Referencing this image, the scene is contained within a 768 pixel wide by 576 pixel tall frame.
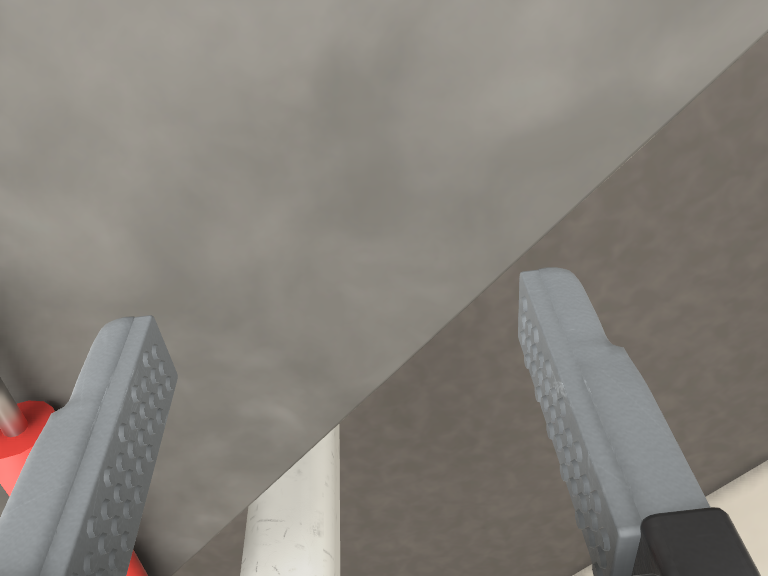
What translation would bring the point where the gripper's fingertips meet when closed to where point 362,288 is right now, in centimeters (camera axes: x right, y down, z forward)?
(0.1, -0.7, 8.8)

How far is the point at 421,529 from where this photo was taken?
5.317 feet

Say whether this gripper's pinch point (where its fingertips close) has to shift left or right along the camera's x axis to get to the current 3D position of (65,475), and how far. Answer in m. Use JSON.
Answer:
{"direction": "left", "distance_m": 0.037}

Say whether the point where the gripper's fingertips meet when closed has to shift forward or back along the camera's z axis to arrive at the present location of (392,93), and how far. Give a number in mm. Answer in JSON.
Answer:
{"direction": "forward", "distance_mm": 49}

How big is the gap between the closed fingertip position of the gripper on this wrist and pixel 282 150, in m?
0.076

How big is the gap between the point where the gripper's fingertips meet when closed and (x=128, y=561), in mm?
54

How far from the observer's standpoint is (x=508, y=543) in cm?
168.1

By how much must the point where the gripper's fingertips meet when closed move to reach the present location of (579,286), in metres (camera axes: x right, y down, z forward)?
(0.043, -0.007, -0.011)

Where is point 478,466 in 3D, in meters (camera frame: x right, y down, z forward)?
(0.211, 0.398, 1.484)

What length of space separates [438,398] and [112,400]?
1261 millimetres

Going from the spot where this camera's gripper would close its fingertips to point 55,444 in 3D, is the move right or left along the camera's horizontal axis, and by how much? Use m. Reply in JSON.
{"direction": "left", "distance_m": 0.041}

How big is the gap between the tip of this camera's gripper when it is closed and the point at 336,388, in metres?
0.120

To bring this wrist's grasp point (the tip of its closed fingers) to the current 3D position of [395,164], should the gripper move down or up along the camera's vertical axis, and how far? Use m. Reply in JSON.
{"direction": "up", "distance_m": 0.043}

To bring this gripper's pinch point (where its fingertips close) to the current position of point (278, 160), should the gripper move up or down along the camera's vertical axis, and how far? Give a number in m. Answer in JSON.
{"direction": "up", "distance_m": 0.043}

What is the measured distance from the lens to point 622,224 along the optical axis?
111.2cm

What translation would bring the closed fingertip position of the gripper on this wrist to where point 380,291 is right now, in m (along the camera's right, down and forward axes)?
(0.007, -0.006, 0.090)

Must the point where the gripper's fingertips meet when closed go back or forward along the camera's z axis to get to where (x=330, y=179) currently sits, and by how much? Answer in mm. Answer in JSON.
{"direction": "forward", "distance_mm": 63}

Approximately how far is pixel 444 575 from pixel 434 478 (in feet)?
1.372

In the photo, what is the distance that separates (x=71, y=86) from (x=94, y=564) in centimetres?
12.9

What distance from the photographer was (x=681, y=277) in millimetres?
1189
